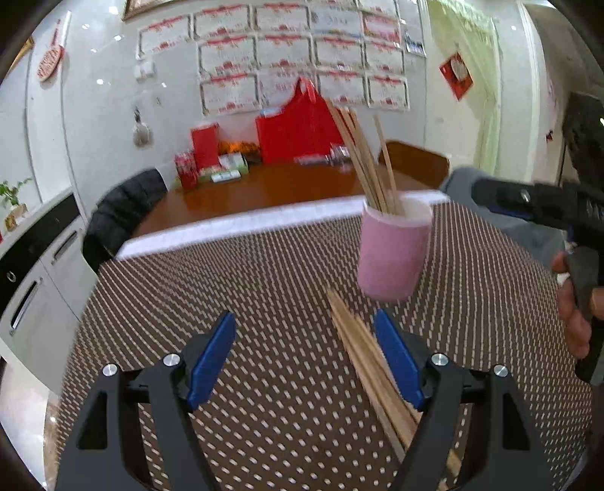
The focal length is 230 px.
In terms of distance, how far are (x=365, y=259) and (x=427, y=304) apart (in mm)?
102

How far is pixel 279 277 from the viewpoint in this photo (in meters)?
0.319

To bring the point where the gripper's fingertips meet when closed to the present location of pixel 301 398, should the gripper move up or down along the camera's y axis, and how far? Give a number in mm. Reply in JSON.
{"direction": "down", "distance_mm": 96}

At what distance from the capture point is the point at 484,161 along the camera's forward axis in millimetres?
1469

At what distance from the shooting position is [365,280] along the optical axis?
275mm

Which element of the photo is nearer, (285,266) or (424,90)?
(285,266)

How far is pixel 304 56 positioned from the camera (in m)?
0.806

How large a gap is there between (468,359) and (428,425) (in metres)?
0.212

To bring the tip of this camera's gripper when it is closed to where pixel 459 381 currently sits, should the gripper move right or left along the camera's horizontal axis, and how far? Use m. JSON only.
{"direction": "right", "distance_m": 0.053}

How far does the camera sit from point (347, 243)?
0.379m

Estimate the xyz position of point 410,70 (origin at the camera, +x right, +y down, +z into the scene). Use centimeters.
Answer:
(61.5, -104.8, 92.1)

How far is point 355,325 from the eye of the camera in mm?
240

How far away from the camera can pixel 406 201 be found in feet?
0.870

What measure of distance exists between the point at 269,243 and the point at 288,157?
63.3cm

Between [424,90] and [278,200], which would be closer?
[278,200]

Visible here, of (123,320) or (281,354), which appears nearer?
(281,354)

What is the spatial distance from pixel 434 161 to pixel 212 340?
0.941 metres

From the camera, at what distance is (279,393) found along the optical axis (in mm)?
184

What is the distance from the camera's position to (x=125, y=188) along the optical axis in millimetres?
574

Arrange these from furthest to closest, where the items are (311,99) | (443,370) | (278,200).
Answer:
1. (311,99)
2. (278,200)
3. (443,370)

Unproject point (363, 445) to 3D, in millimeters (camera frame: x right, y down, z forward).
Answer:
(49, 158, 138)

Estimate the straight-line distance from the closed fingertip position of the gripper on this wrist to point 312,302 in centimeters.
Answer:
14.9

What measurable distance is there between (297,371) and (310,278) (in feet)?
0.452

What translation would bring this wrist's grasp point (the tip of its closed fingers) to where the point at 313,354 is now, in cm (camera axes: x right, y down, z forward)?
(1.0, 6.8, 8.8)

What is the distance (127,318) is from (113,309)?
4.3 cm

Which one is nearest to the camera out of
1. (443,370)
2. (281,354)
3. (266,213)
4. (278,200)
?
(443,370)

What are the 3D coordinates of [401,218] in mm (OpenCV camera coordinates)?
(119, -42, 265)
